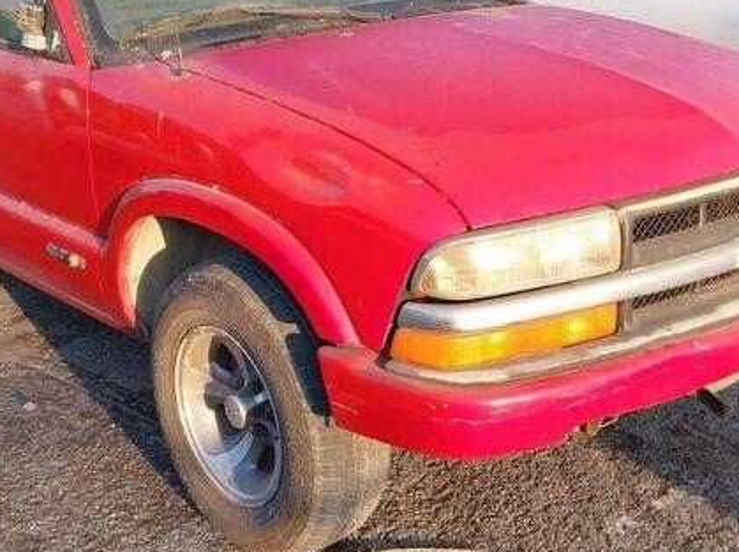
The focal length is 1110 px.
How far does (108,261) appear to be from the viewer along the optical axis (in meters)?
3.31

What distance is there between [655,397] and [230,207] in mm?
1107

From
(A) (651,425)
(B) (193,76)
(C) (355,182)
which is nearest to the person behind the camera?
(C) (355,182)

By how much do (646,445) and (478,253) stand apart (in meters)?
1.41

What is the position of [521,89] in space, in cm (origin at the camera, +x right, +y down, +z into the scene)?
(40, -49, 292)

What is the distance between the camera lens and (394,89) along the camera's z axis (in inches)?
114

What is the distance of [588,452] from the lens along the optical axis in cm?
354

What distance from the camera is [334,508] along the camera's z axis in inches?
111

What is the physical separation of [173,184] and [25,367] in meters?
1.60

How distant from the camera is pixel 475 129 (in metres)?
2.67

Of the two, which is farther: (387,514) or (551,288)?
(387,514)

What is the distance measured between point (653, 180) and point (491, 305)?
1.70ft

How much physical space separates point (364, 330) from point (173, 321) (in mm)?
705

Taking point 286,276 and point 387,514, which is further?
point 387,514

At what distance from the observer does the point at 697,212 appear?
2.74 meters

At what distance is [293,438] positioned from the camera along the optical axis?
9.04ft

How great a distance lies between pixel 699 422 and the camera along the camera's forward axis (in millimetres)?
3671

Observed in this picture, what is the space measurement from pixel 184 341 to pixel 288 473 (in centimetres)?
50

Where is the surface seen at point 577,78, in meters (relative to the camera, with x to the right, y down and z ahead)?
(0.56, -0.53, 3.00)

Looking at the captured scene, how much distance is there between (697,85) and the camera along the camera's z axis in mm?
3032

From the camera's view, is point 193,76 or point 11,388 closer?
point 193,76

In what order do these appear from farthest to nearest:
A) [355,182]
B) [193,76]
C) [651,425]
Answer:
[651,425] > [193,76] > [355,182]

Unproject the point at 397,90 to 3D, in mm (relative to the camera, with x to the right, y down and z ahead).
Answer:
(73, -482, 2875)
